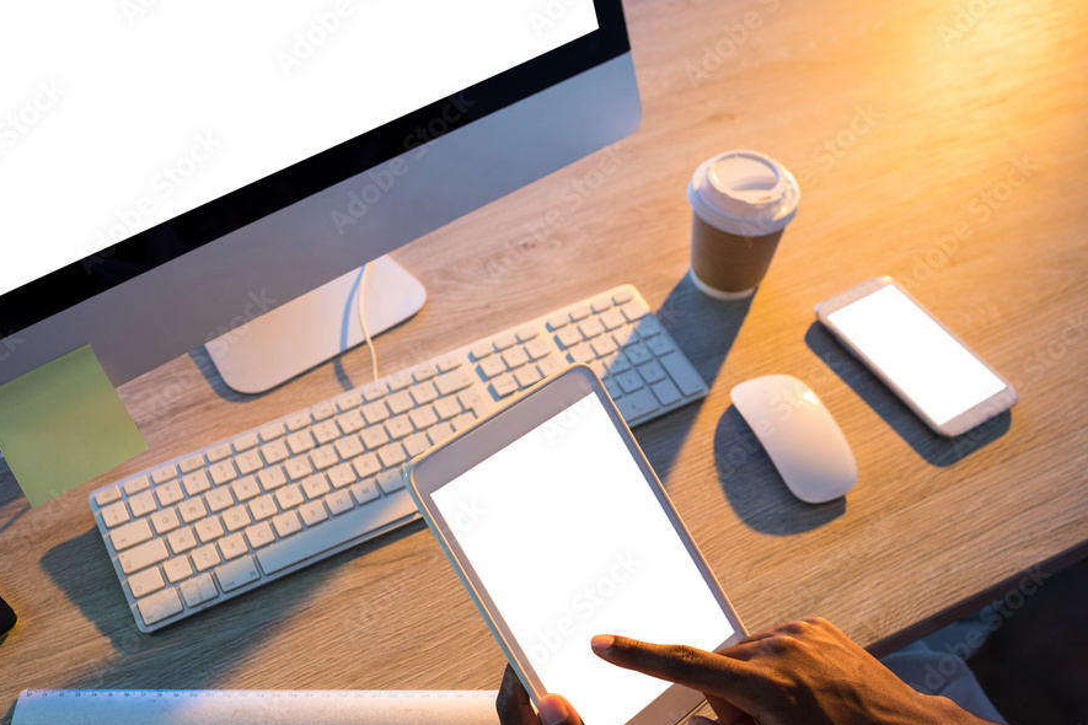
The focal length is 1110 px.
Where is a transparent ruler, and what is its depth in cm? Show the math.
Position in the image: (257, 719)
Edges: (14, 715), (497, 723)
Span in pixels = √((497 − 14)² + (723 − 715)²) = 483 px
True span ≈ 29.0 cm
Distance = focal length × true span ÷ span in pixels = 1110 × 29.0 ÷ 483 = 66.6 cm
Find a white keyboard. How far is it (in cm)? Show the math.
Position in the image: (355, 458)
Edges: (114, 567), (660, 326)
Span in pixels = √((660 − 114)² + (567 − 326)²) = 597 px
True span ≈ 40.4 cm
Distance = focal length × true span ÷ span in pixels = 1110 × 40.4 ÷ 597 = 75.1 cm
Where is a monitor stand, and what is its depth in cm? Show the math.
Position in the image: (315, 327)
Edges: (219, 371), (416, 280)
Span in pixels = √((416 − 219)² + (371 − 280)²) = 217 px
True span ≈ 16.5 cm
Distance = focal length × true span ÷ span in pixels = 1110 × 16.5 ÷ 217 = 84.4 cm
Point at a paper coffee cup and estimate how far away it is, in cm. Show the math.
Position in the image: (738, 220)
Edges: (718, 297), (755, 151)
Span in pixels = √((755 − 718)² + (297 − 151)²) = 151 px
True span ≈ 11.0 cm
Distance = focal length × true span ÷ span in pixels = 1110 × 11.0 ÷ 151 = 80.9 cm
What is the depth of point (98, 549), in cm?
73.9
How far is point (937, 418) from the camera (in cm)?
78.7
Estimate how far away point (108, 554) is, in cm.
73.0
